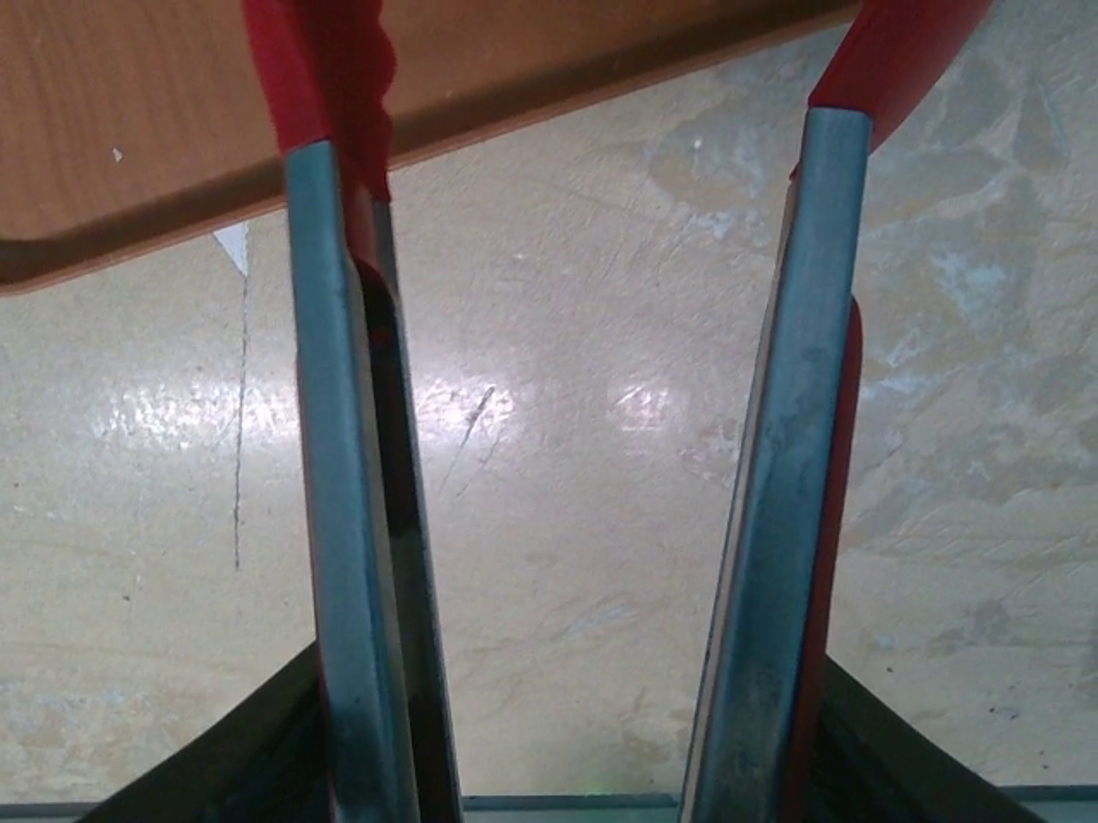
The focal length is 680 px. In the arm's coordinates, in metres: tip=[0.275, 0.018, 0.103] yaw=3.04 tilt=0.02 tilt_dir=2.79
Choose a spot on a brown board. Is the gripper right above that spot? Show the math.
Brown board: at (139, 141)
Where the gripper would land: (552, 358)
Offset right in the image ≈ -0.093 m
Offset up in the image ≈ 0.058 m
Image right, in the arm's axes = (cos(yaw), sin(yaw)) = (cos(3.04), sin(3.04)) = (-0.995, 0.101)
Image up, in the arm's axes = (-sin(yaw), cos(yaw)) = (-0.101, -0.995)
Move = offset right * image right + offset up * image up = -0.093 * (-0.995, 0.101) + 0.058 * (-0.101, -0.995) = (0.087, -0.067) m
New position = tip + move = (0.275, 0.018) + (0.087, -0.067) = (0.362, -0.049) m
Distance to move = sqrt(0.087^2 + (-0.067)^2) = 0.110 m
Lined up (within 0.02 m)? 0.110 >= 0.02, so no
